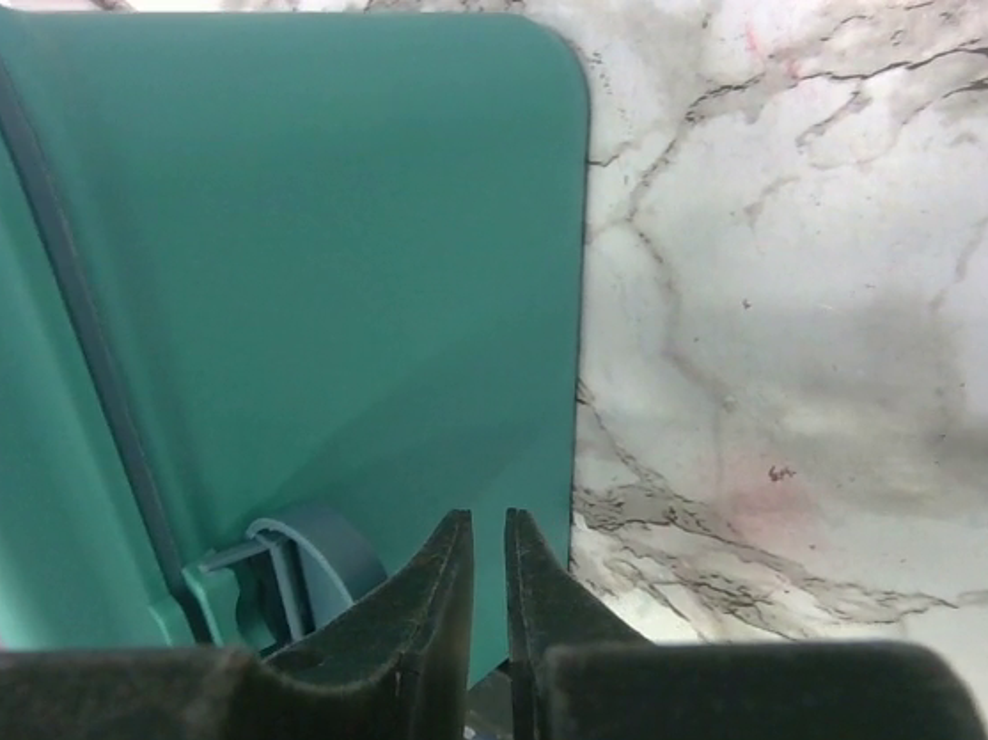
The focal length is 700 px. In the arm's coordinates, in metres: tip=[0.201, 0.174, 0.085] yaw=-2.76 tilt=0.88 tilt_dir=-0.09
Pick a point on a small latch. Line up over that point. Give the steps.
Small latch: at (302, 566)
Where the gripper would land: (687, 410)
Offset right in the image ≈ -0.017 m
Offset up in the image ≈ -0.003 m
Image right, in the arm's axes = (cos(yaw), sin(yaw)) = (cos(-2.76), sin(-2.76)) = (-0.928, -0.372)
Image up, in the arm's axes = (-sin(yaw), cos(yaw)) = (0.372, -0.928)
Move = offset right × image right + offset up × image up = -0.017 × (-0.928, -0.372) + (-0.003) × (0.372, -0.928) = (0.015, 0.009) m
New position = tip + move = (0.201, 0.174) + (0.015, 0.009) = (0.216, 0.183) m
Length of the move = √(0.015² + 0.009²) = 0.017 m
Lined up to begin with (within 0.02 m)? 0.017 < 0.02, so yes
